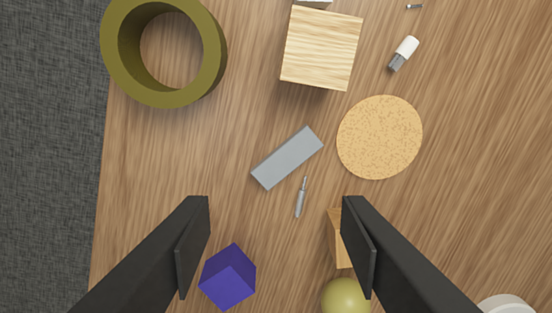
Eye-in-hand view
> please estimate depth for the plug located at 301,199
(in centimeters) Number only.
34.8
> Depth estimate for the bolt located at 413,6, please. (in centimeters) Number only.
29.5
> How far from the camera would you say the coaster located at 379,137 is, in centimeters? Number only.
33.4
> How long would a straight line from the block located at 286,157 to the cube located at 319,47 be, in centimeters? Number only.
12.3
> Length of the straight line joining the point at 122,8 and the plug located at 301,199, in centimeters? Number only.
26.1
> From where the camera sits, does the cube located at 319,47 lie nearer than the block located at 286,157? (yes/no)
Yes
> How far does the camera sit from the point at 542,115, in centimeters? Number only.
33.7
